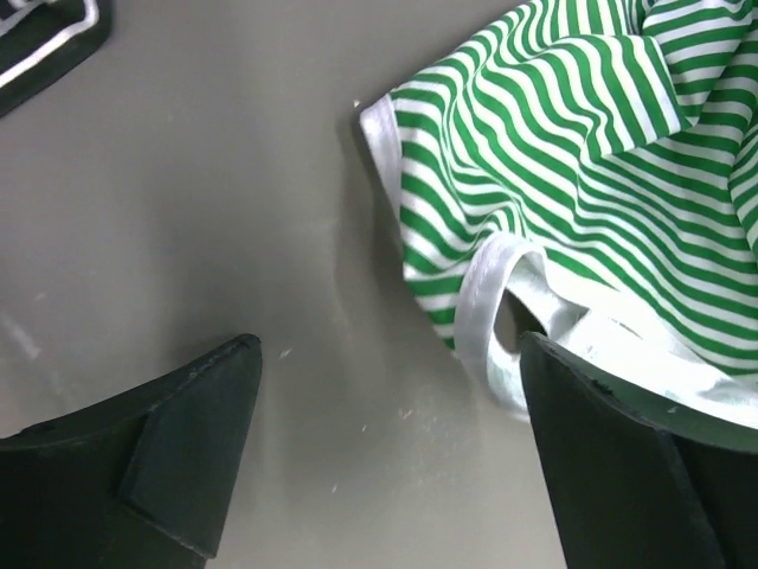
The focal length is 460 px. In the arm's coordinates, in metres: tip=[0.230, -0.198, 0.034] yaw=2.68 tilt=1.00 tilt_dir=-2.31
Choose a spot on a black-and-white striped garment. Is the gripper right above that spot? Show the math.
Black-and-white striped garment: at (49, 36)
Spot straight below the gripper: (367, 342)
Error right in the image ≈ -0.098 m
Error up in the image ≈ 0.085 m
Image right, in the arm's axes = (cos(yaw), sin(yaw)) = (cos(2.68), sin(2.68)) = (-0.895, 0.445)
Image up, in the arm's axes = (-sin(yaw), cos(yaw)) = (-0.445, -0.895)
Move = error right * image right + error up * image up = -0.098 * (-0.895, 0.445) + 0.085 * (-0.445, -0.895) = (0.050, -0.120) m
Goal = tip + move = (0.230, -0.198) + (0.050, -0.120) = (0.280, -0.318) m
Distance to move = sqrt(0.050^2 + (-0.120)^2) = 0.130 m
Lined up (within 0.02 m)? 0.130 >= 0.02, so no
